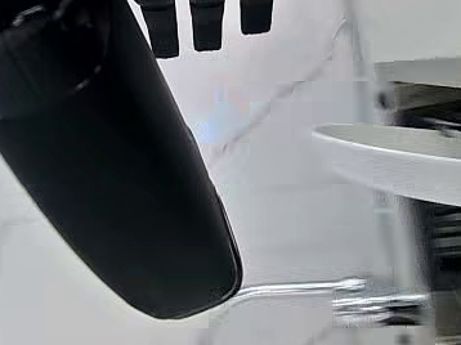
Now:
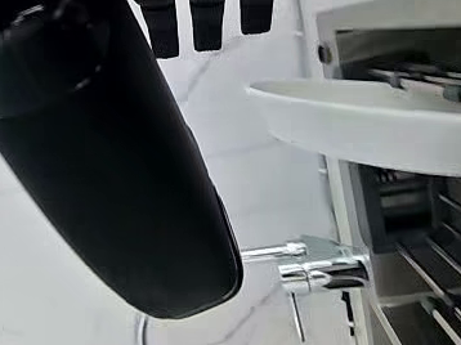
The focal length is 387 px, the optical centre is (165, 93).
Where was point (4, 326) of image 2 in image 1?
[75, 334]
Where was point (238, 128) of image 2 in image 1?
[298, 166]
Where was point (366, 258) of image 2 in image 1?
[423, 296]
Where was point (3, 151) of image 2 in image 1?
on the gripper
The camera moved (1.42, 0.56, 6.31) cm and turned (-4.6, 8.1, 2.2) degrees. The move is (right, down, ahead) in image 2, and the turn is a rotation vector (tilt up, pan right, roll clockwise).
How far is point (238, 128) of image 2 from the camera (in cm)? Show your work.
Match in image 1: (298, 166)
Lens distortion: small
With the camera's turn undone = (298, 166) rotated by (4.6, -8.1, -2.2) degrees = (240, 128)
Parallax in x = 240 - 238 = 2 px, too small to triangulate
Depth ≈ 56.7 cm
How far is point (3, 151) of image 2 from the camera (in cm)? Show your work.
Match in image 1: it moves with the camera, so can't triangulate
Depth ≈ 6.5 cm
